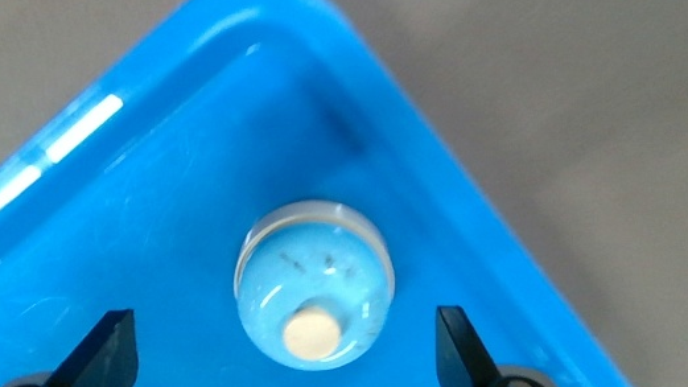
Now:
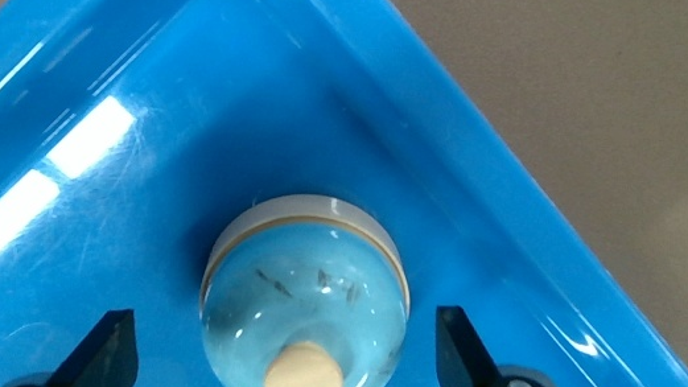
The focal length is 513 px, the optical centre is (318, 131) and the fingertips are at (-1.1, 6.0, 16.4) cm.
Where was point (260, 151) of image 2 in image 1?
[285, 166]
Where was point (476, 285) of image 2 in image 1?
[446, 275]
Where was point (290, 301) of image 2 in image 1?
[304, 277]
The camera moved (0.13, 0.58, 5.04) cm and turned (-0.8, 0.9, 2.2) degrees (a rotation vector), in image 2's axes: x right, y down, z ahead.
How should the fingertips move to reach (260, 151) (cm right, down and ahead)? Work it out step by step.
In image 1: (285, 166)
Lens distortion: small
With the camera's turn undone = (285, 166) rotated by (0.8, -0.9, -2.2) degrees = (278, 160)
Shift in x = 278 - 260 = 18 px
Pixels from centre = 278 - 318 = -40 px
Depth = (focal length · move right - pixels from centre · move ahead) / shift = (513 · 0.13 - (-40) · 5.04) / 18 = (66.69 - (-201.6)) / 18 = 268.29 / 18 = 14.9 cm
Right of the camera = (x - centre x) · depth / focal length = (260 - 318) · 14.9 / 513 = -1.7 cm
Down from the camera = (y - centre y) · depth / focal length = (151 - 131) · 14.9 / 513 = 0.6 cm
From the fingertips = (right, down, depth) - fingertips = (-1.7, 0.6, 14.9) - (-1.1, 6.0, 16.4) = (-0.6, -5.4, -1.5) cm
Is that point where the fingertips would close? no
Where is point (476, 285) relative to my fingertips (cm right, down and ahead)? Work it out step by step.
In image 1: (446, 275)
Lens distortion: small
With the camera's turn undone = (446, 275) rotated by (0.8, -0.9, -2.2) degrees = (442, 262)
Shift in x = 442 - 476 = -34 px
Pixels from centre = 442 - 318 = 124 px
Depth = (focal length · move right - pixels from centre · move ahead) / shift = (513 · 0.13 - 124 · 5.04) / (-34) = (66.69 - 624.96) / (-34) = -558.27 / (-34) = 16.4 cm
Right of the camera = (x - centre x) · depth / focal length = (476 - 318) · 16.4 / 513 = 5.1 cm
Down from the camera = (y - centre y) · depth / focal length = (285 - 131) · 16.4 / 513 = 4.9 cm
From the fingertips = (right, down, depth) - fingertips = (5.1, 4.9, 16.4) - (-1.1, 6.0, 16.4) = (6.2, -1.1, 0.0) cm
Is that point where the fingertips would close? no
